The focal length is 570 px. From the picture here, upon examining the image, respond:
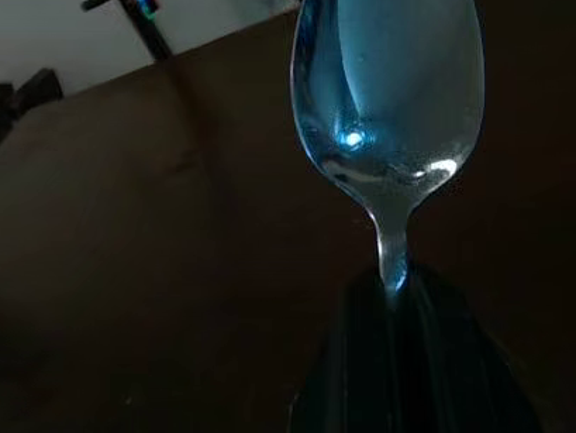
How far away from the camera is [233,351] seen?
256 mm

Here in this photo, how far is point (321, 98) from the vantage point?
119 mm

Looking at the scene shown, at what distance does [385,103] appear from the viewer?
4.54 inches

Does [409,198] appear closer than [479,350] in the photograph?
No

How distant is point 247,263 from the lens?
30.0cm

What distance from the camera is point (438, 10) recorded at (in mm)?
115

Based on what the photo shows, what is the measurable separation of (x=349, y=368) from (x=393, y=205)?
0.048 meters

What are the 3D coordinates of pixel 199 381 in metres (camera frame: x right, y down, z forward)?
(-0.039, 0.072, 0.252)

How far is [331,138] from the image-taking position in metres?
0.119

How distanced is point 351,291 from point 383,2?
0.201 feet

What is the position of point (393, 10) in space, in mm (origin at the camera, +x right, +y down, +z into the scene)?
(22, -43, 115)

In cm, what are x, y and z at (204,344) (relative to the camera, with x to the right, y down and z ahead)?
(-3.9, 6.0, 26.8)

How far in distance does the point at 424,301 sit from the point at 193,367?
19.3cm

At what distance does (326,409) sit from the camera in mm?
73

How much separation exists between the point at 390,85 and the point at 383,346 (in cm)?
5.8

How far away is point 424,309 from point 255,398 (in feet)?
0.528

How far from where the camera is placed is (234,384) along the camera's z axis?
0.792 ft

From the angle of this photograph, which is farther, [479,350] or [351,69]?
[351,69]

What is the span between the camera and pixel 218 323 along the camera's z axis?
275 mm
